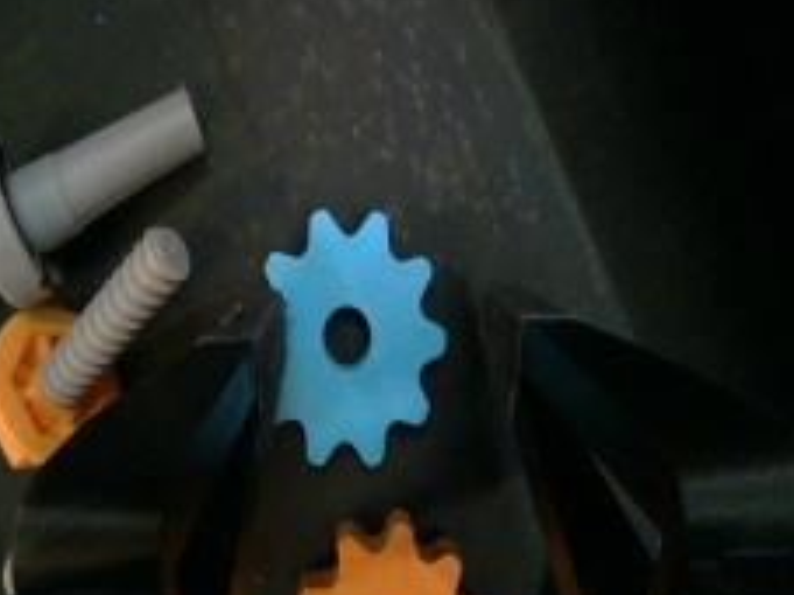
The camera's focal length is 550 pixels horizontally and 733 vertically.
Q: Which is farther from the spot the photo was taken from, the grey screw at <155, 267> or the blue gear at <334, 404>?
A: The blue gear
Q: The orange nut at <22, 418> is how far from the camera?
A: 12.4 centimetres
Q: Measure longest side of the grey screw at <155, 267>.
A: 4.5 centimetres
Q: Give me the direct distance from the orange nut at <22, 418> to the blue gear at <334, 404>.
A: 7.3 centimetres
